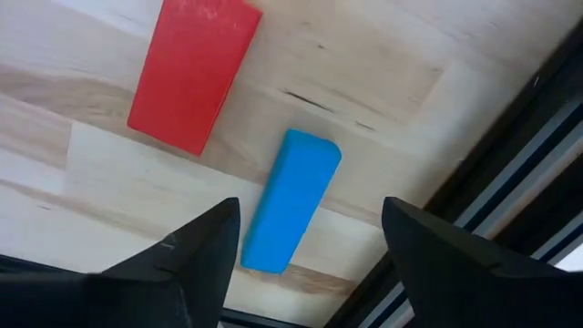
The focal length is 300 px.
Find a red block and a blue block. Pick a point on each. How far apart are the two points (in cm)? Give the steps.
Red block: pixel (205, 27), depth ≈ 9.4 cm
Blue block: pixel (308, 156), depth ≈ 12.0 cm
Offset across the image ≈ 5.3 cm
Depth offset = 12.0 - 9.4 = 2.6 cm
Total distance = √(offset across the image² + depth offset²) = √(5.3² + 2.6²) = 5.9 cm
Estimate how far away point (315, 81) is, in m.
0.12
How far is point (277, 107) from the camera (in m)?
0.12
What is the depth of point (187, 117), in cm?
10.8
